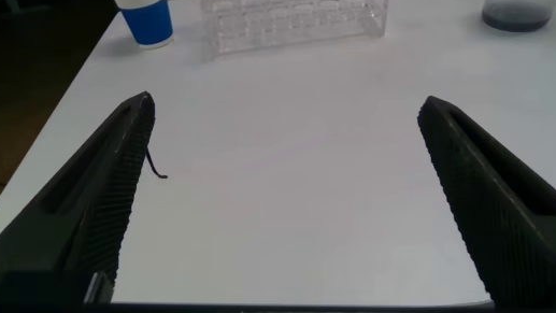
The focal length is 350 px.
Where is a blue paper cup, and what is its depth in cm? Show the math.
Location: (142, 4)
Opposite edges: (125, 17), (167, 6)
Span in pixels = sqrt((167 - 125)^2 + (17 - 6)^2) = 43 px
Real span: about 6.2 cm
Depth = focal length * real span / span in pixels = 350 * 6.2 / 43 = 50.5 cm
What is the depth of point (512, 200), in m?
0.074
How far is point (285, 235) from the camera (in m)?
0.270
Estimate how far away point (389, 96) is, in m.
0.373
